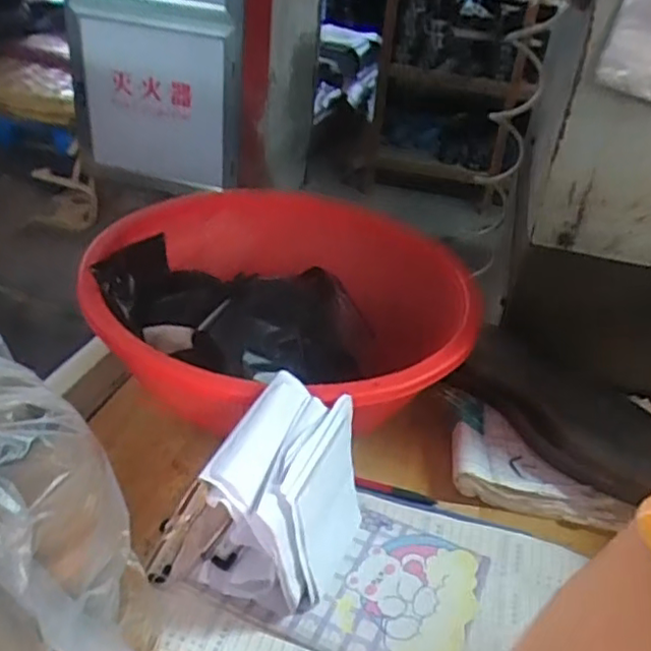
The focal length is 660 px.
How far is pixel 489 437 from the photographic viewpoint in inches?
27.83

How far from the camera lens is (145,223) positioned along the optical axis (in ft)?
2.619

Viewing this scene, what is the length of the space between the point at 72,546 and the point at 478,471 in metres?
0.400

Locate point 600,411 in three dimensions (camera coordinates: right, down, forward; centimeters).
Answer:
(27.1, 8.5, 64.8)

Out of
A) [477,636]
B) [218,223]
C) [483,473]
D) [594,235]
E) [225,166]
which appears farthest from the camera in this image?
[225,166]

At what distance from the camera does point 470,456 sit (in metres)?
0.648

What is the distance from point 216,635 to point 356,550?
0.439 feet

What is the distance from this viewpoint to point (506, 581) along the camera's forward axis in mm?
550

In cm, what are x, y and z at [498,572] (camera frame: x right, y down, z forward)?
(14.7, 20.9, 55.7)

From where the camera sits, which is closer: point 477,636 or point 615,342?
point 477,636

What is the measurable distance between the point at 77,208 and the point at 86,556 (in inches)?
104.09

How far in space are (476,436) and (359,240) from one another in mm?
295

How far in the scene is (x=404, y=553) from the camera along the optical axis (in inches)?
21.95

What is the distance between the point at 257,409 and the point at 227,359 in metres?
0.130

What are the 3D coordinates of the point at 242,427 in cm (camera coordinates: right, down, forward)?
(-6.0, 7.4, 47.6)

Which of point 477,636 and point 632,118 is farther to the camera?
point 632,118

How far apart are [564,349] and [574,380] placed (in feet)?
0.156

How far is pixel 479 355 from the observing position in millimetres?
794

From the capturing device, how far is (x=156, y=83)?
229.9cm

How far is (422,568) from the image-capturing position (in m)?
0.546

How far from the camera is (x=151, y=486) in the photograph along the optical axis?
0.609 meters

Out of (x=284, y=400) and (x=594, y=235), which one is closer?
(x=284, y=400)

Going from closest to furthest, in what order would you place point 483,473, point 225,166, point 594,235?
point 483,473 → point 594,235 → point 225,166
